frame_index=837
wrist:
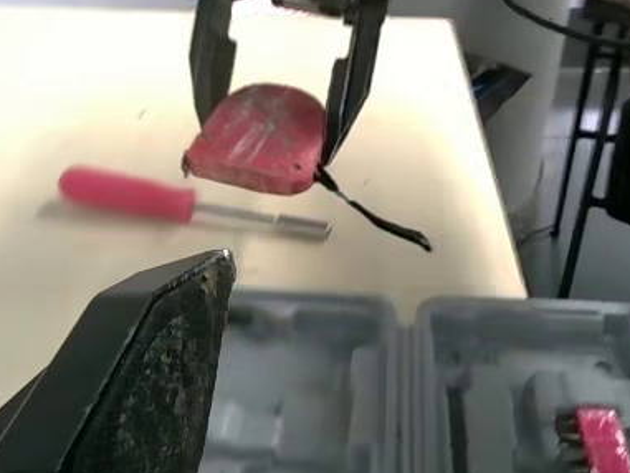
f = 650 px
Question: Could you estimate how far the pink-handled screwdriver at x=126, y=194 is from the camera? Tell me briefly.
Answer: Depth: 412 mm.

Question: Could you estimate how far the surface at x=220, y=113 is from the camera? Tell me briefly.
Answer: 313 mm.

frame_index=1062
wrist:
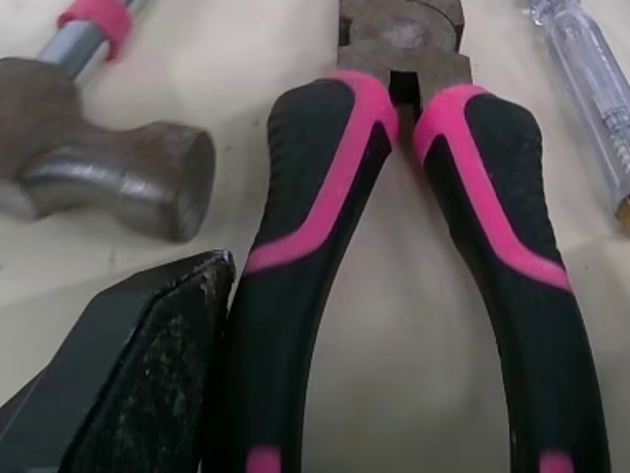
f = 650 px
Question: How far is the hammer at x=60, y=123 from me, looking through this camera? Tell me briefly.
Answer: Around 111 mm.

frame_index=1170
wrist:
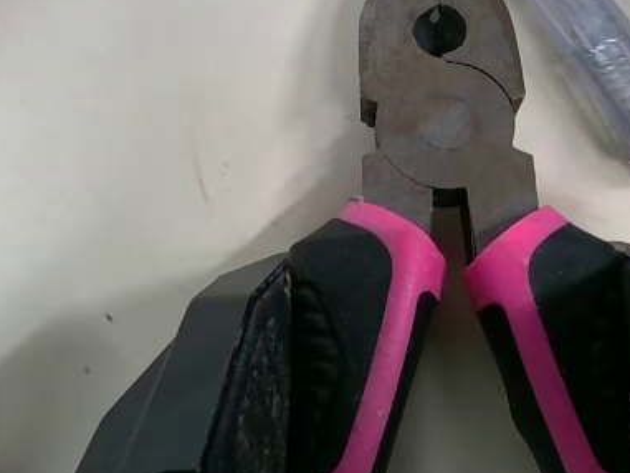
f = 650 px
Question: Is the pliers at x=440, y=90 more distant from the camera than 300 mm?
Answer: no

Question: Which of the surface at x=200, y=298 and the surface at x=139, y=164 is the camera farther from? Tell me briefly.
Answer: Looks like the surface at x=139, y=164.

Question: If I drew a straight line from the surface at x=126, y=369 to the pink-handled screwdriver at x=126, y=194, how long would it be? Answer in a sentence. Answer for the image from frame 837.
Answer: That's roughly 358 mm.

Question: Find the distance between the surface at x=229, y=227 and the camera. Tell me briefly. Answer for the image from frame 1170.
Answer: About 107 mm.

